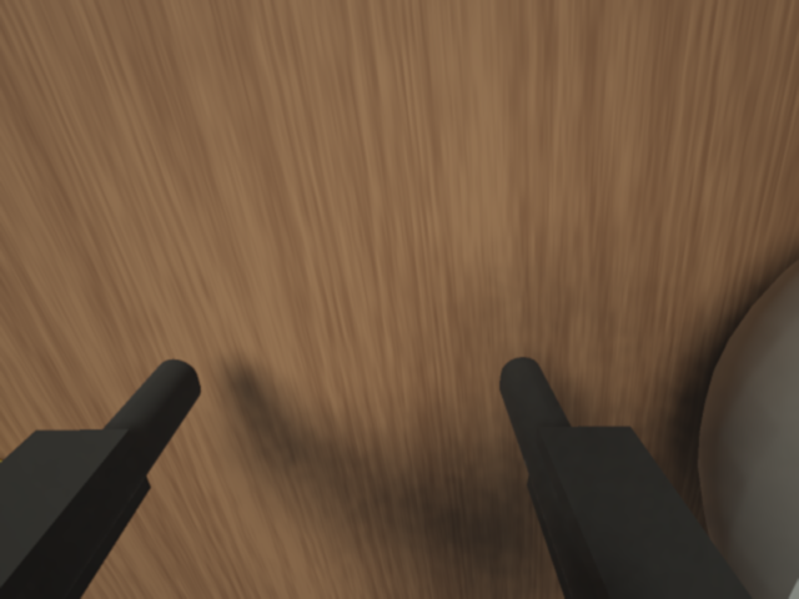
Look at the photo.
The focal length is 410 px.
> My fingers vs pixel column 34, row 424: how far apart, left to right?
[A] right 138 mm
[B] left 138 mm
B
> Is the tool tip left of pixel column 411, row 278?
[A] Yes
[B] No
A
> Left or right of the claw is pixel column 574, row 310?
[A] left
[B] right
B
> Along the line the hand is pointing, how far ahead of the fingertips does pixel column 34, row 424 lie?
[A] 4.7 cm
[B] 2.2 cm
B
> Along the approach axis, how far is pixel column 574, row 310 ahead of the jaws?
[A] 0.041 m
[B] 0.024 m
B
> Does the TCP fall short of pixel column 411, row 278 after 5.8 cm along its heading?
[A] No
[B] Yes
A
